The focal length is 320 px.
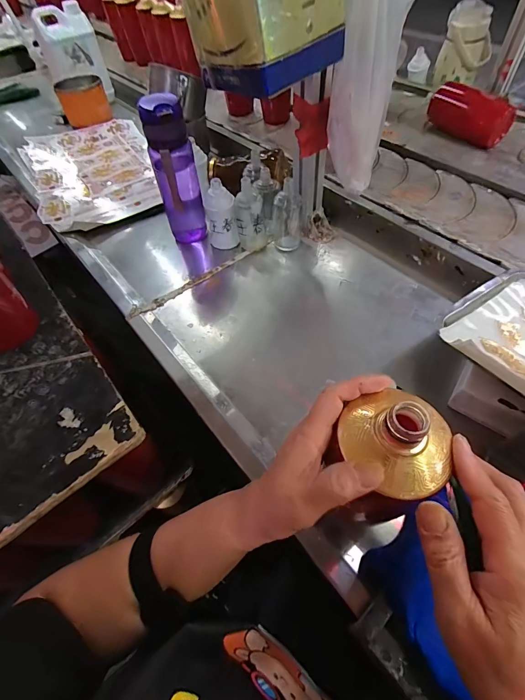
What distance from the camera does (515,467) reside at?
0.358 metres

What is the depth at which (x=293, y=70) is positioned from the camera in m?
0.365

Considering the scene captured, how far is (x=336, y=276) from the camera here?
57.9cm

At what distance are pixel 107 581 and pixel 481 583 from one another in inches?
10.36

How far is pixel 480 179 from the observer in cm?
63.7

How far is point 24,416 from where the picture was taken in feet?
1.186

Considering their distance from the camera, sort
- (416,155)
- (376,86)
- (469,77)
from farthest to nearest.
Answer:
(469,77)
(416,155)
(376,86)

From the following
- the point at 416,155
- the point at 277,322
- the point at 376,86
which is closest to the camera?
the point at 376,86

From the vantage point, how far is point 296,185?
0.568 meters

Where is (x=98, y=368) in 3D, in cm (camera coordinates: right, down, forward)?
(-19.8, 2.2, 39.1)

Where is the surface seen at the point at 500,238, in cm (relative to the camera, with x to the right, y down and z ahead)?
(40.9, -19.2, 55.6)

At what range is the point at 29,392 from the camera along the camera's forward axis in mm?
379

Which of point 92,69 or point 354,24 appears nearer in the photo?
point 354,24

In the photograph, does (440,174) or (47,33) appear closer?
(440,174)

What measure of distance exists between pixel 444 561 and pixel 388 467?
56 millimetres

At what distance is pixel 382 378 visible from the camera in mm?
239

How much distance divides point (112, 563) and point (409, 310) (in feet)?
1.617

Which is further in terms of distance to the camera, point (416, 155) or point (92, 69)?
point (92, 69)

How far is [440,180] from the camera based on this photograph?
0.657 m

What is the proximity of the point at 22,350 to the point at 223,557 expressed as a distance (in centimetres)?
36.2

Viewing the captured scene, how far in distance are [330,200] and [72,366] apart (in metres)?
0.571

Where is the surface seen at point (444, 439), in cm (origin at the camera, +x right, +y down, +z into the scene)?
(12.5, 6.1, 22.2)

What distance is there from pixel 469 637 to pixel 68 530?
1.425 ft
